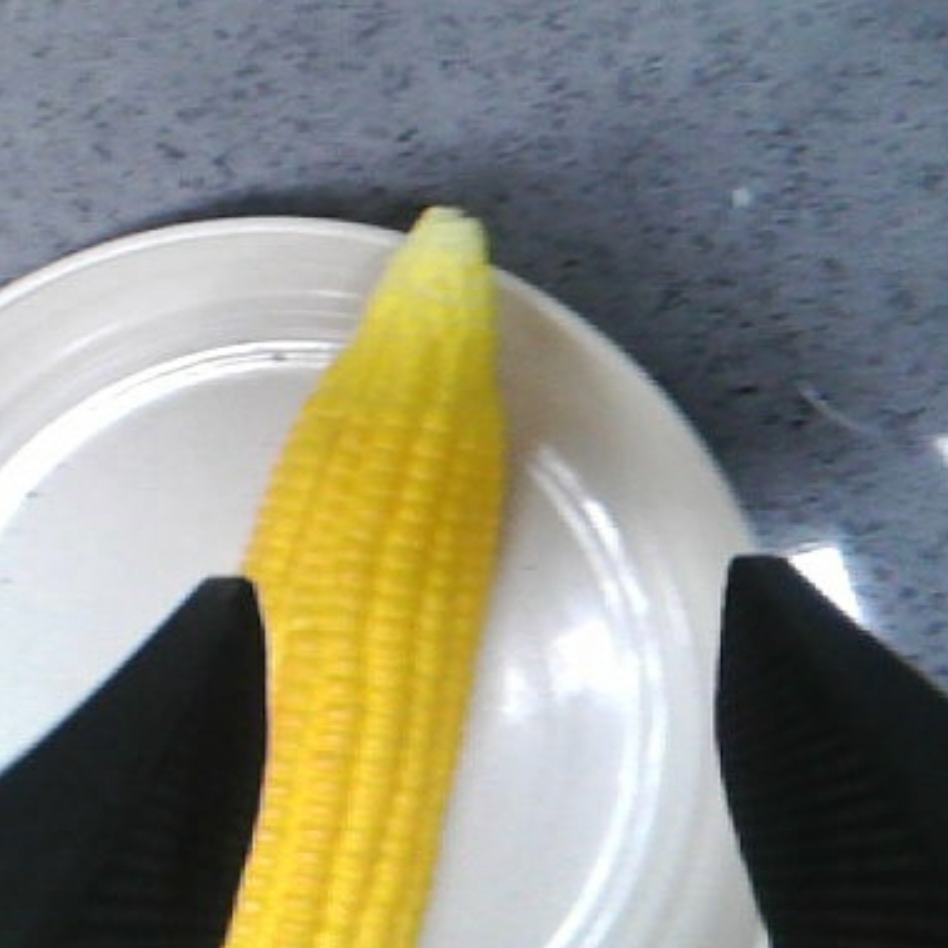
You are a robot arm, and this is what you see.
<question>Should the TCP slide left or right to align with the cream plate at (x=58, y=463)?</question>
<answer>Hmm, left.</answer>
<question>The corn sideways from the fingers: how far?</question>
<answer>Best guess: 1.8 cm left.</answer>
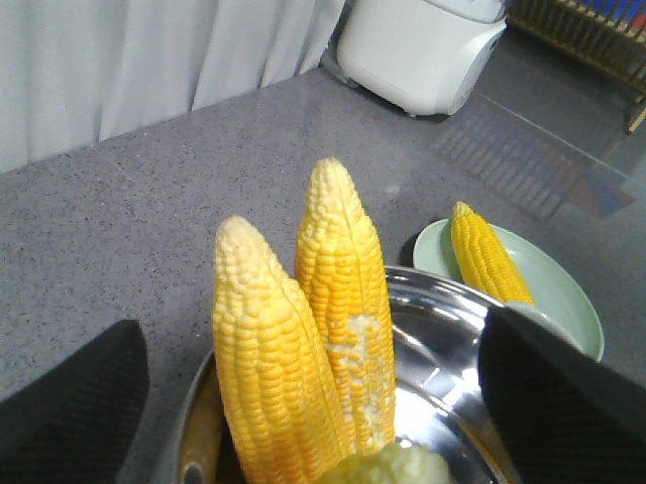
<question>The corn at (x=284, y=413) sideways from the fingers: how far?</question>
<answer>Best guess: 1.0 cm left.</answer>
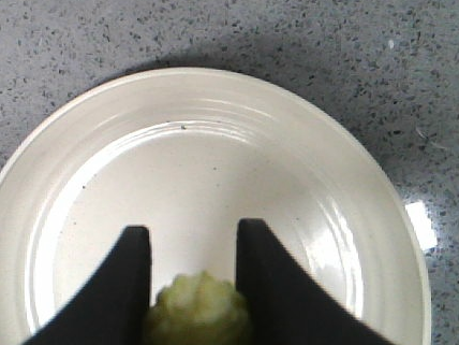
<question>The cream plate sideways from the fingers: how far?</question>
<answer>Best guess: 0.5 cm left.</answer>
